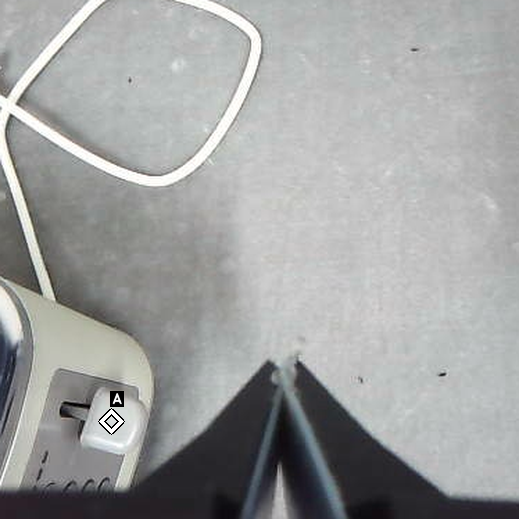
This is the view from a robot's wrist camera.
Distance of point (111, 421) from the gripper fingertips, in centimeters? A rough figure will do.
About 17 cm

